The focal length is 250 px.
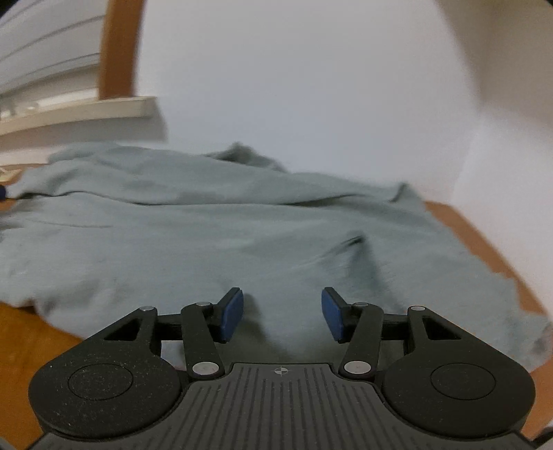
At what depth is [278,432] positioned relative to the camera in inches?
1.51

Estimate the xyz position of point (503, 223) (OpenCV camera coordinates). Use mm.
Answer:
(342, -15, 288)

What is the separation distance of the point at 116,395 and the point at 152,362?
0.015 meters

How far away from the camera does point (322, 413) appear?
4.1 cm

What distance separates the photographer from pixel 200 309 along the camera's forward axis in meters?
0.090

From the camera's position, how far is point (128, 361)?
0.051 metres

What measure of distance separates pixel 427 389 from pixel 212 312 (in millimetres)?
82

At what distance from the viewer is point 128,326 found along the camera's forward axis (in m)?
0.071

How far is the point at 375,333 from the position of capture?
7.3 centimetres

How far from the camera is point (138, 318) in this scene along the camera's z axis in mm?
75

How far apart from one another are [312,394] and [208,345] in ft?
0.111

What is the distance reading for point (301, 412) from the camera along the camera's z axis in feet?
0.138

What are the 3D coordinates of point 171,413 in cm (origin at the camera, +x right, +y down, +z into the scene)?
(-2.4, 3.8, 3.9)

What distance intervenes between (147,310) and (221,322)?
29mm

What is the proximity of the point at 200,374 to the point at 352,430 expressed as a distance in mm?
37

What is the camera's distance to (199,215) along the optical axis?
0.773ft

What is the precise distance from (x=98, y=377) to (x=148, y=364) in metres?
0.015

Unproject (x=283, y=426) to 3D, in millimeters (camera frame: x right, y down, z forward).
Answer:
(0, 38, 39)
